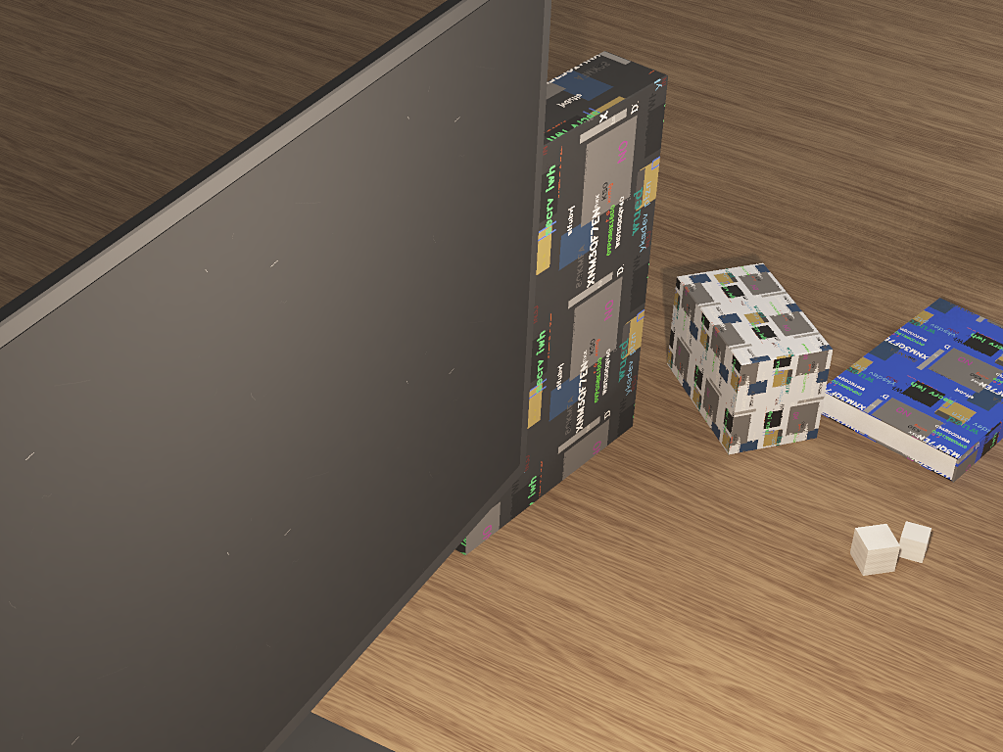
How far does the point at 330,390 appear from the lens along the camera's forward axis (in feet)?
2.808

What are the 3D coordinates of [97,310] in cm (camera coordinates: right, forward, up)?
(-15.3, 66.8, 2.5)

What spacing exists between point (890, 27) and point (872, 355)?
64.3cm

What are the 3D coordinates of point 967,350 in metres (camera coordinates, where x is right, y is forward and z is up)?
(0.361, 1.371, 0.020)

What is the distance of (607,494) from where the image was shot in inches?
49.20

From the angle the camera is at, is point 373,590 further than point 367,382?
Yes

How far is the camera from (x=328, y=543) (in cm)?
90.9

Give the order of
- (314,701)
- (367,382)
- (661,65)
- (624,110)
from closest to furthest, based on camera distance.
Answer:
(367,382) → (314,701) → (624,110) → (661,65)

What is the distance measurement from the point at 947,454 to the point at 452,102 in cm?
56.1

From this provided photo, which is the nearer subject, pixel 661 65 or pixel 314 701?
pixel 314 701

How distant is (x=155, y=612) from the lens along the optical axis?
0.778 meters

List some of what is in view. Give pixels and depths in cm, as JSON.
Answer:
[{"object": "block", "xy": [875, 549], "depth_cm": 117.9}, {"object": "book", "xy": [928, 390], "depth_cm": 132.7}]

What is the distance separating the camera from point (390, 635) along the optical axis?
1.131 metres

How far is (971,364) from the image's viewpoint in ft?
4.446

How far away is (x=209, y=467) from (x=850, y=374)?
687 mm

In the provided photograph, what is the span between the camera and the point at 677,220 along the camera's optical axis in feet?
5.087

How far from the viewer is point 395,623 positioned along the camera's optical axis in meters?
1.140

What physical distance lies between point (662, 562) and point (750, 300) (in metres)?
0.226
